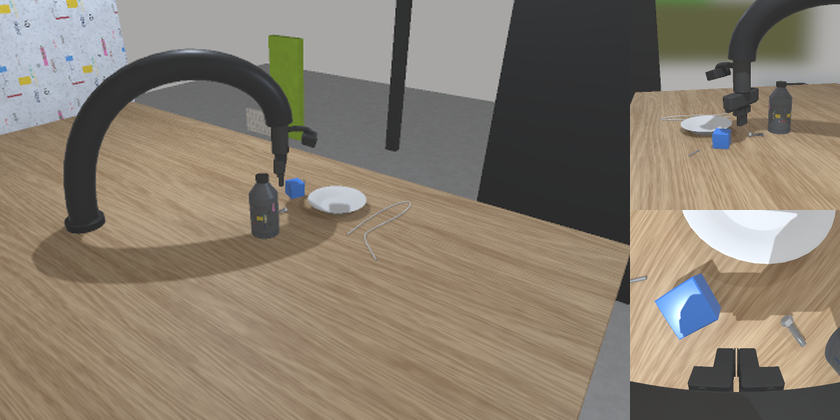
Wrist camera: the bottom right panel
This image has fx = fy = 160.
The driver bit: left or right of the hand?
left
Across and up/down, how far is the block from where the TCP is pointing, in centimeters? Roughly is fine.
left by 4; up by 4
What depth would a depth sensor at the camera report for the driver bit, in centimeters? Roughly is fine. Just the number.
15
gripper has to go left to reach the bolt? Yes or no?
No
In the direction the gripper is pointing, how far off is the block, in centimeters? Roughly is fine. Just the number.
1
